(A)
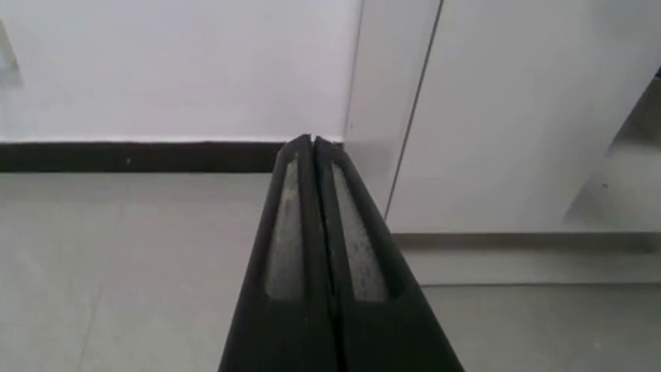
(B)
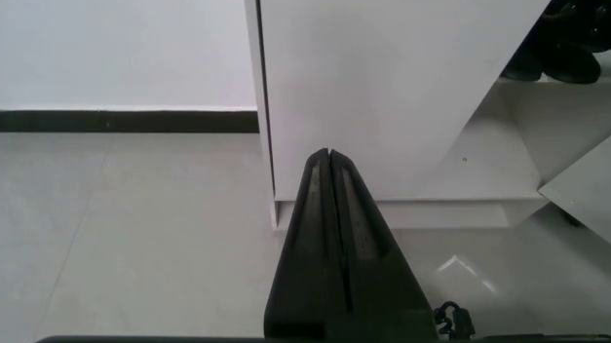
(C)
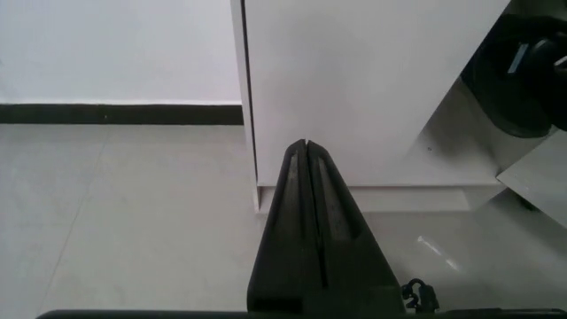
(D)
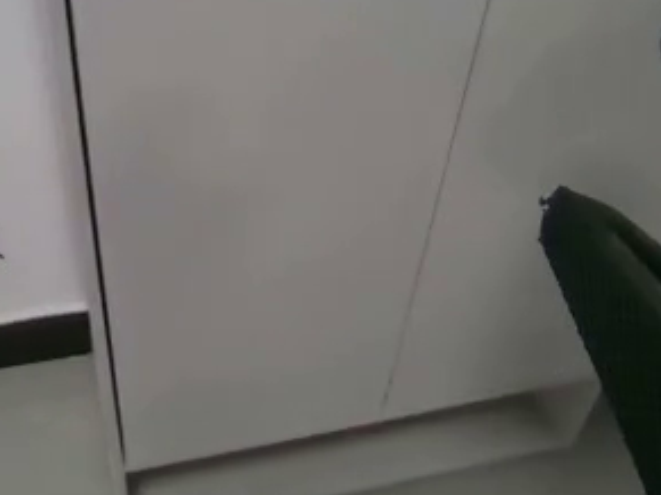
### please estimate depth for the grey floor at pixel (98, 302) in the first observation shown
58.9 centimeters

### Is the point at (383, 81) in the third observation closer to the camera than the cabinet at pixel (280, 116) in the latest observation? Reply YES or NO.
YES

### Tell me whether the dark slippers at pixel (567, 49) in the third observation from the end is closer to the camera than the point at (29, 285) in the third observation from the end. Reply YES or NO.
YES

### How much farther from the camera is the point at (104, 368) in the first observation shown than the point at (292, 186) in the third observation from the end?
10.6 centimeters

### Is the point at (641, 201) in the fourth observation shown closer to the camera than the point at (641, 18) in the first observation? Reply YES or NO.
NO

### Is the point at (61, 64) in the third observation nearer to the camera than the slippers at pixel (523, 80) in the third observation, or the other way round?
the slippers at pixel (523, 80) in the third observation

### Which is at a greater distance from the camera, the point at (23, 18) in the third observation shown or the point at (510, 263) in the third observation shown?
the point at (510, 263) in the third observation shown

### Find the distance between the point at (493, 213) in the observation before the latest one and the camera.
58.3 centimeters

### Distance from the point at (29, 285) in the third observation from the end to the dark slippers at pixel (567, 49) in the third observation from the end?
79.9 centimeters

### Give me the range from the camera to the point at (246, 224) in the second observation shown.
56.1 centimeters

